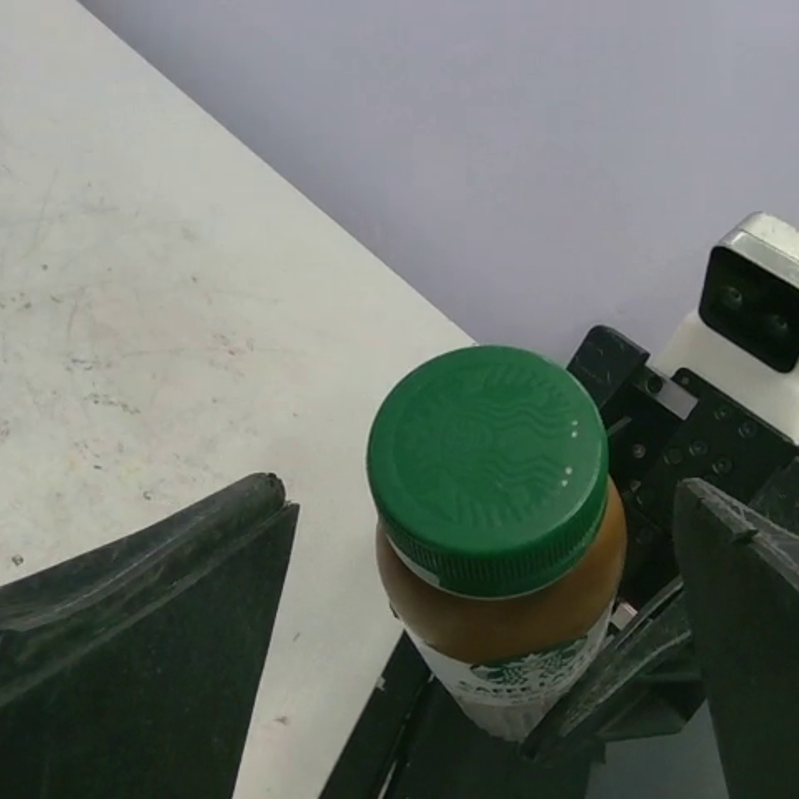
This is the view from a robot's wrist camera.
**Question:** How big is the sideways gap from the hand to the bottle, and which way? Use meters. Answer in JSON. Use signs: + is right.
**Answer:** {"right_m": 0.005}

